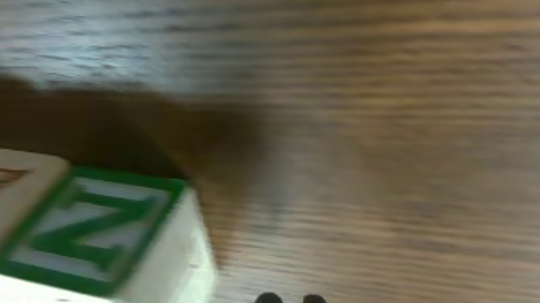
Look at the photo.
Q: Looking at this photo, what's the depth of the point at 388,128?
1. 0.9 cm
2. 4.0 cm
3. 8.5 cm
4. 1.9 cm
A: 3
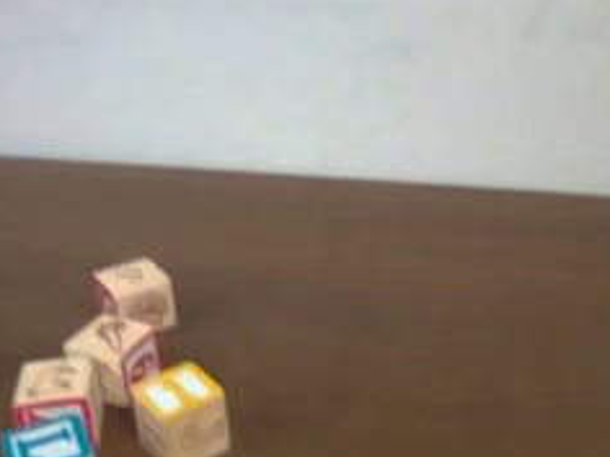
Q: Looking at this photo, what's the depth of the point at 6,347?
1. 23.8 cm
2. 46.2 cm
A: 2
